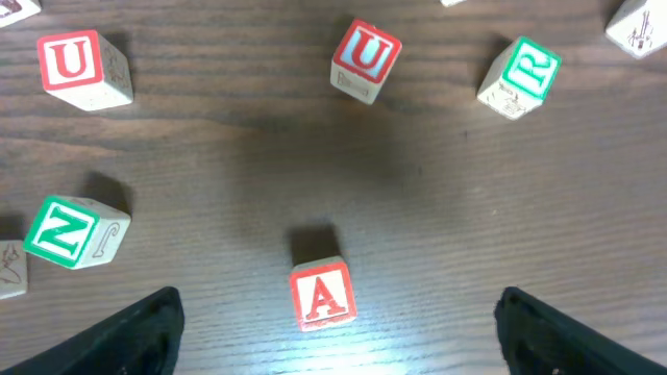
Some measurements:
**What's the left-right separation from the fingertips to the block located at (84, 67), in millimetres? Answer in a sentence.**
The horizontal offset in the image from the tool tip to the block located at (84, 67) is 130 millimetres left.

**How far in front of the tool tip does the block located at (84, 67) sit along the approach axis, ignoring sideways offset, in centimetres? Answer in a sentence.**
Along the tool axis, the block located at (84, 67) sits beyond the tool tip by 11.4 centimetres.

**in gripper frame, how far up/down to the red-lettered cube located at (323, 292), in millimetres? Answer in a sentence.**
The gripper's vertical error to the red-lettered cube located at (323, 292), expressed in its own frame, is 50 millimetres down.

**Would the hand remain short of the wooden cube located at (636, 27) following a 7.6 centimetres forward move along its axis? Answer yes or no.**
Yes.

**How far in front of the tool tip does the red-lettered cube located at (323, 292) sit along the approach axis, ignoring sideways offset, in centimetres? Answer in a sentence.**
The approach-axis offset between the TCP and the red-lettered cube located at (323, 292) is 5.9 centimetres.

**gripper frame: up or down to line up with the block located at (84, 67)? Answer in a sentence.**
In the tool frame, the vertical direction toward the block located at (84, 67) is up.

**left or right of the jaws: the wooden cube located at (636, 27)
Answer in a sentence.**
The side of the gripper that the wooden cube located at (636, 27) is on is the right.

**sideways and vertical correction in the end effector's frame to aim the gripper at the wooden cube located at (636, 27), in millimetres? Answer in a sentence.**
In the gripper frame, pointing the fingers straight at the wooden cube located at (636, 27) calls for a shift of 189 millimetres right and 70 millimetres up.

